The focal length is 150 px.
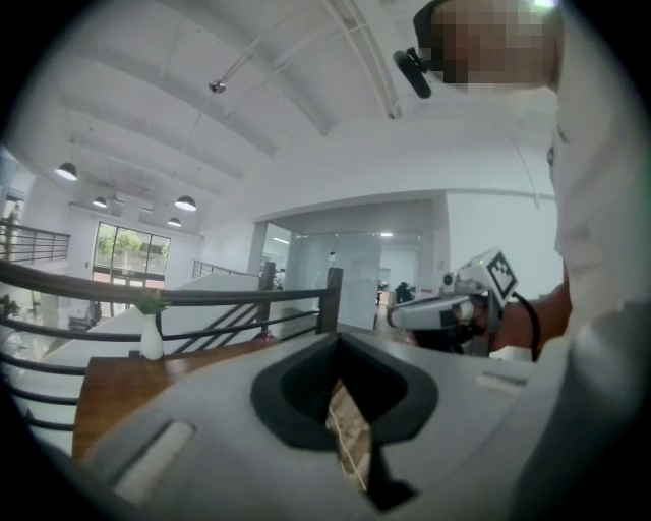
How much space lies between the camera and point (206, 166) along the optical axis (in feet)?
10.559

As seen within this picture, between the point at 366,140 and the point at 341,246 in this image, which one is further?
the point at 341,246

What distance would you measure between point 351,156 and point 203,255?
22.406 feet

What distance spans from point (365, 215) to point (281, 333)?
3.638m

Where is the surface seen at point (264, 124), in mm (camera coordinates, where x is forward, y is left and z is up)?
(2341, 1335, 2681)

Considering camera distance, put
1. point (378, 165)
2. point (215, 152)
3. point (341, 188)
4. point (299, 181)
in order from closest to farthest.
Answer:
point (378, 165)
point (341, 188)
point (299, 181)
point (215, 152)

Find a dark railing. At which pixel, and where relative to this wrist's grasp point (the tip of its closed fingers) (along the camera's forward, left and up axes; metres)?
[202, 296], offset (0.559, 0.699, -0.150)

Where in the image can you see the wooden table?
[111, 383]

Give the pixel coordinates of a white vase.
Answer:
(153, 342)

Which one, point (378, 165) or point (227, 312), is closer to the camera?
point (378, 165)

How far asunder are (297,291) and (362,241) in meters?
3.008

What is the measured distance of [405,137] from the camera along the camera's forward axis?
163.1 centimetres

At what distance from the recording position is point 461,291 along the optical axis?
0.616 feet

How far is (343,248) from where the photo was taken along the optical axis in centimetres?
432.0

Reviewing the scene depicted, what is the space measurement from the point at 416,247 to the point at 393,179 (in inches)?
99.49

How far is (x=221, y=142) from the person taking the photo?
8.566ft

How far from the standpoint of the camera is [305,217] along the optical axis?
4936 mm

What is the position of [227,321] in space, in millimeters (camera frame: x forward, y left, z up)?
(2084, 1673, -1000)

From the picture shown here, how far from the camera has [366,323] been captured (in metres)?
3.650

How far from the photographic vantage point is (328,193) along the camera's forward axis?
213.1 centimetres
